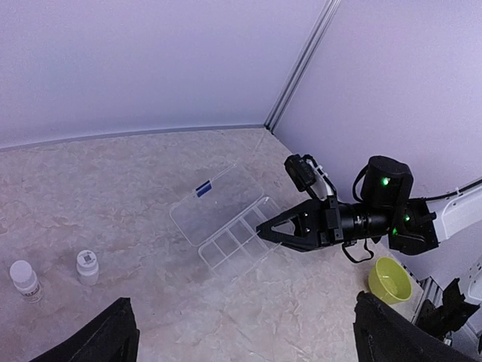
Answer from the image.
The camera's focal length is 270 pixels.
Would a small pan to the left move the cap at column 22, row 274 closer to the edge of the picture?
No.
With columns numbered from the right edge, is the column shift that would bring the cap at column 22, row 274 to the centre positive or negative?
Negative.
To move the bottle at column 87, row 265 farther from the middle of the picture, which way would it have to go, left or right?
Left.
